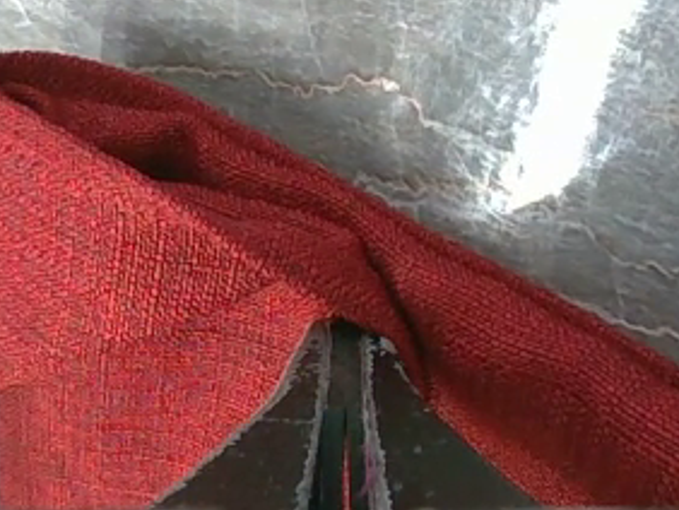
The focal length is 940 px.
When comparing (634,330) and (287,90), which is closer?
(634,330)

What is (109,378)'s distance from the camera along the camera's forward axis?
0.171m

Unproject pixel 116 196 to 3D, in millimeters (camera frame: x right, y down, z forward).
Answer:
(-35, -9, 148)

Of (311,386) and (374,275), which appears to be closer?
(311,386)

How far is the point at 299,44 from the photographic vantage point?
147 millimetres

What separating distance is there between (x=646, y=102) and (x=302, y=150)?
2.26 inches

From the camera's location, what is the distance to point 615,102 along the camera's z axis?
121 mm

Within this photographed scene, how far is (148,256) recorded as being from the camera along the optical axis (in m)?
0.150

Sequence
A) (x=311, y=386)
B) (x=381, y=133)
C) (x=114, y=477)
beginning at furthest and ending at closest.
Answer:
(x=114, y=477)
(x=381, y=133)
(x=311, y=386)

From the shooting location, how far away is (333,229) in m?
0.147

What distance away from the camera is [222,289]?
148mm

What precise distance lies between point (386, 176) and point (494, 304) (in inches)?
1.05

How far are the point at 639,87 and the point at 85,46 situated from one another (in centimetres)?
10.4

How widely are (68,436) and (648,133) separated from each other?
123 millimetres

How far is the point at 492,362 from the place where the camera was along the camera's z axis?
0.447 ft

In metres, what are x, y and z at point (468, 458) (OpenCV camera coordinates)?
(0.013, 0.020, 0.092)

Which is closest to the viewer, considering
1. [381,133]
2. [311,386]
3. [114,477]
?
[311,386]

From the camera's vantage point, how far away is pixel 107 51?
6.79 inches

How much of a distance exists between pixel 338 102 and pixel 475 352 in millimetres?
44

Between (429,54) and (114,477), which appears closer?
(429,54)

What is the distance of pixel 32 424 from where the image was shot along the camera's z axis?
19.1cm

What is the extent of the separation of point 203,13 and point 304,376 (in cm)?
7.0

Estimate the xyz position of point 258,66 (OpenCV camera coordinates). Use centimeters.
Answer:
(-1.3, -3.1, 15.3)
